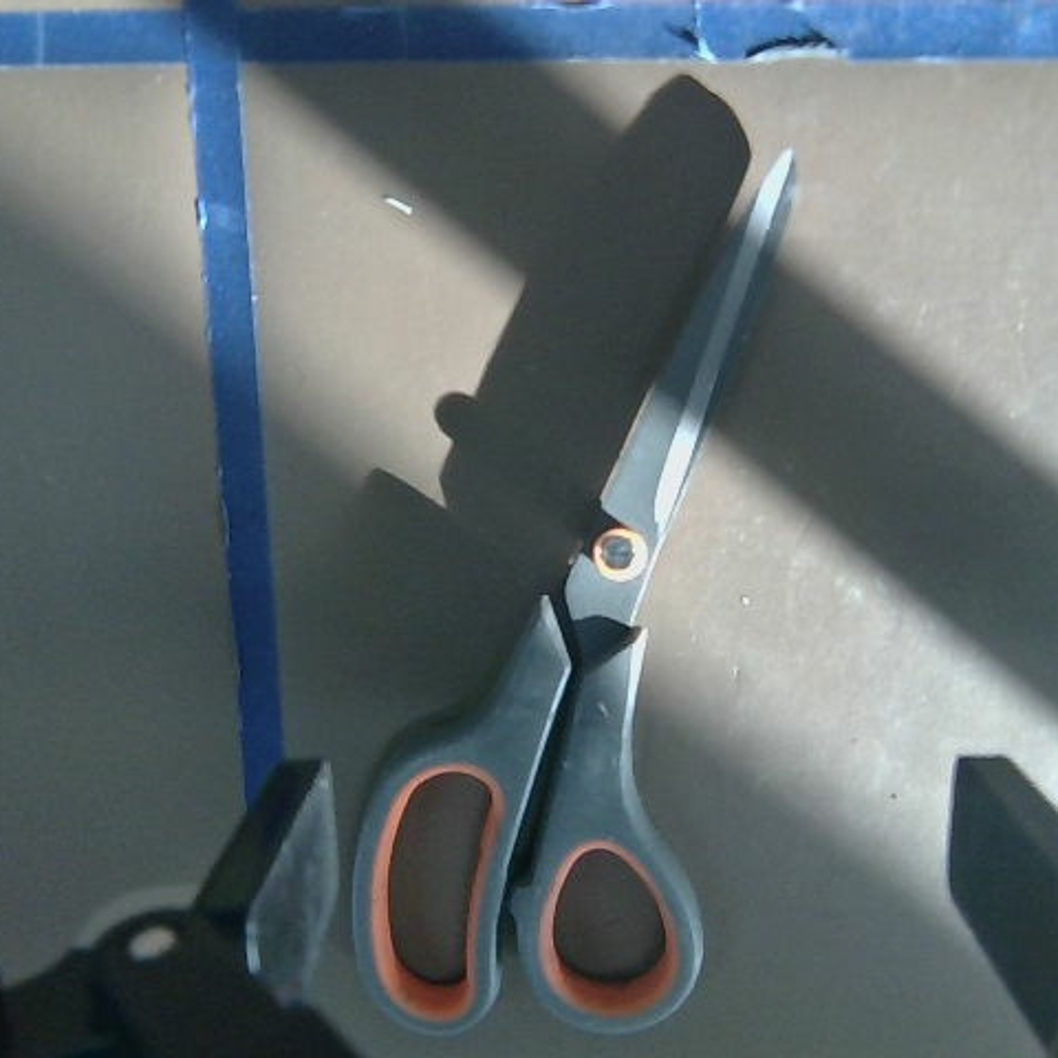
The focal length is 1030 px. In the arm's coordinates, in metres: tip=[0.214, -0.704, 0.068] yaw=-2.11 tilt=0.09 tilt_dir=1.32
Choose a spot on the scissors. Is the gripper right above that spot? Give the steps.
Scissors: at (541, 754)
Spot straight below the gripper: (650, 665)
Offset right in the image ~ -0.021 m
Offset up in the image ~ -0.017 m
Image right, in the arm's axes = (cos(yaw), sin(yaw)) = (cos(-2.11), sin(-2.11)) = (-0.513, -0.858)
Image up, in the arm's axes = (-sin(yaw), cos(yaw)) = (0.858, -0.513)
Move = offset right * image right + offset up * image up = -0.021 * (-0.513, -0.858) + (-0.017) * (0.858, -0.513) = (-0.004, 0.027) m
Target = tip + move = (0.214, -0.704) + (-0.004, 0.027) = (0.210, -0.677) m
Length of the move = sqrt((-0.004)**2 + 0.027**2) = 0.027 m
Lined up (within 0.02 m)? 0.027 >= 0.02, so no
